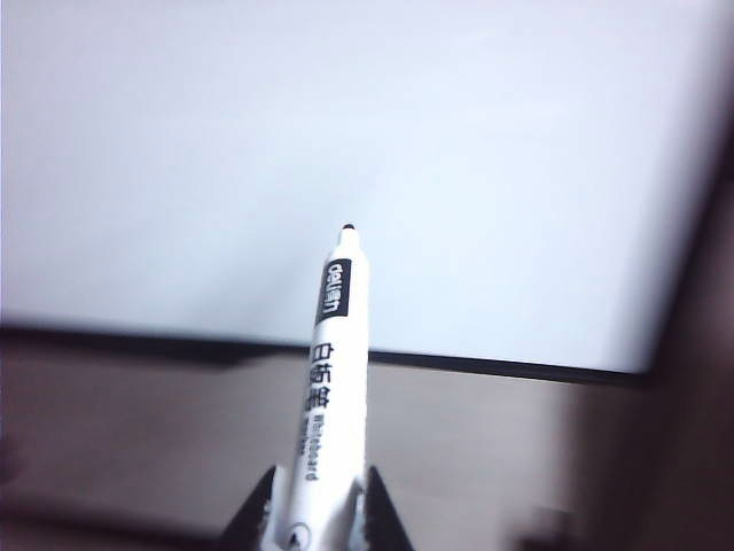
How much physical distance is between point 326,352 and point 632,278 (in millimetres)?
302

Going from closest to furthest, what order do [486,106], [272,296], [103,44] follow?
[486,106], [103,44], [272,296]

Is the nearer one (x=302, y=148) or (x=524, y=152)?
(x=524, y=152)

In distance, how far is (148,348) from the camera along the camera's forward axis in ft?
1.667

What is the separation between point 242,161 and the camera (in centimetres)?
38.2

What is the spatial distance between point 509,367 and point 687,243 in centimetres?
16.1

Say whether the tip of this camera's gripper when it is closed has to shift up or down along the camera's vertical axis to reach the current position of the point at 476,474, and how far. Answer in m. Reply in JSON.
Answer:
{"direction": "down", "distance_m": 0.142}

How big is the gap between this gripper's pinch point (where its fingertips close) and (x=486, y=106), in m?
0.277

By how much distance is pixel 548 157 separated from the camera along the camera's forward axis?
12.96 inches

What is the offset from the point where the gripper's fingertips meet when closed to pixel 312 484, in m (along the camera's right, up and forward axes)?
(-0.003, -0.002, 0.002)

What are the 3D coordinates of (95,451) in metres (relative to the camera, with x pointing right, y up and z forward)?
(-0.236, -0.151, 0.445)

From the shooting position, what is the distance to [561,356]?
409 millimetres

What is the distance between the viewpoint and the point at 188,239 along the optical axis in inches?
17.00

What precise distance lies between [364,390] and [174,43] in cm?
31.6

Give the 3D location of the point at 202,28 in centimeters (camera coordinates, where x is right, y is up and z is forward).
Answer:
(-11.1, 15.9, 33.9)

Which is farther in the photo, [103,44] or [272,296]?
[272,296]

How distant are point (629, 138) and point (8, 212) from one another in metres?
0.497

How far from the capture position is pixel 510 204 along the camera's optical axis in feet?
1.155

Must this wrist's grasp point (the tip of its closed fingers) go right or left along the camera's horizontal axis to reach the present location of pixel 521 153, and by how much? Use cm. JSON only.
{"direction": "right", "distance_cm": 10.3}

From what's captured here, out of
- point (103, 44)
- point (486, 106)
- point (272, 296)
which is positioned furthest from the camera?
point (272, 296)

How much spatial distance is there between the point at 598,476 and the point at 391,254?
0.884 ft

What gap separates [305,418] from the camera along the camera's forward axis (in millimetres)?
114

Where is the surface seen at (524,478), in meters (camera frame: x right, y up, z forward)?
(0.134, -0.181, 0.464)

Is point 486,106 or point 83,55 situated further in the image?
point 83,55

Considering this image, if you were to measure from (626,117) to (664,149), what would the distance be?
31 mm

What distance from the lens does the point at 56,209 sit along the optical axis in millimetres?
447

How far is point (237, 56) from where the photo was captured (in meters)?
0.343
